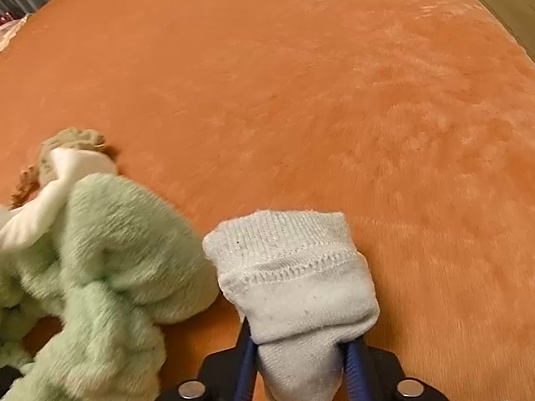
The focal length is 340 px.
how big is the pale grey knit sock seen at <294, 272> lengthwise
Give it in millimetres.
62 millimetres
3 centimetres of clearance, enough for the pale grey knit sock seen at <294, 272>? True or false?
false
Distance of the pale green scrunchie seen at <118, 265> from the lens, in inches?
4.5 inches
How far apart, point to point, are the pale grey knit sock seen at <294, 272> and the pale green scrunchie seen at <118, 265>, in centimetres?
6.7 centimetres
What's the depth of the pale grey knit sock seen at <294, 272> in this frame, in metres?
0.103 metres
